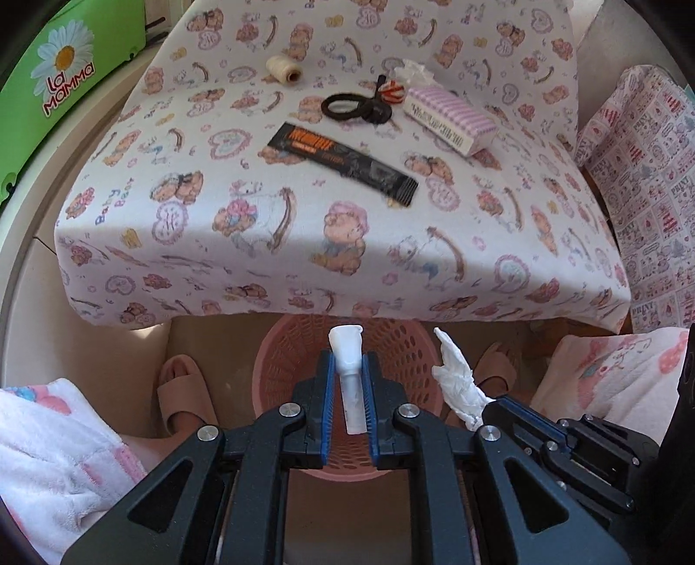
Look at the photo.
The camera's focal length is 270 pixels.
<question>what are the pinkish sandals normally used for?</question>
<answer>wearing on your feet</answer>
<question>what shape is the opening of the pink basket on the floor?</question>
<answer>round</answer>
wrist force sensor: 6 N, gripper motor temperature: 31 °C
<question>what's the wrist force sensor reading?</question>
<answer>6 N</answer>
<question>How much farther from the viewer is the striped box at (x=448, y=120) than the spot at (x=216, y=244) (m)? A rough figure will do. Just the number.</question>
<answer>0.04</answer>
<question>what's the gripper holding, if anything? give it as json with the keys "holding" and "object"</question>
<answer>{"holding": true, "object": "white tube"}</answer>
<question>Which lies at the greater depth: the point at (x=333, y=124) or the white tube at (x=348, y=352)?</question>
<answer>point at (x=333, y=124)</answer>
